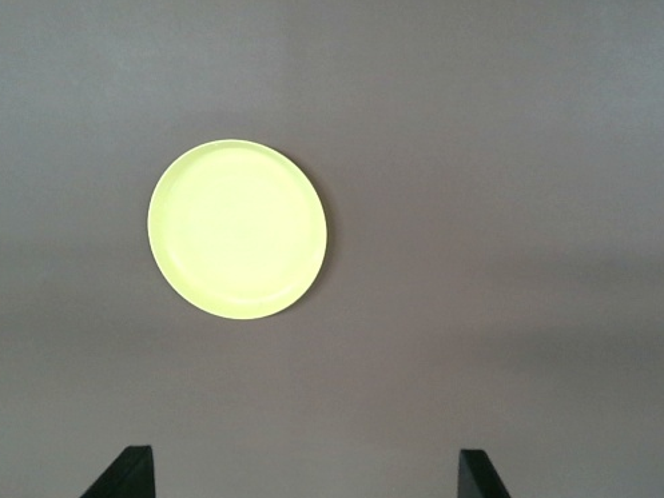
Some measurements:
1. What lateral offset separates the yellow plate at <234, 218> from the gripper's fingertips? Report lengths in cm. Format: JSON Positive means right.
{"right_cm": -10.2}
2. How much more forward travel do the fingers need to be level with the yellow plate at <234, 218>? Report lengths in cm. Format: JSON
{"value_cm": 38.7}
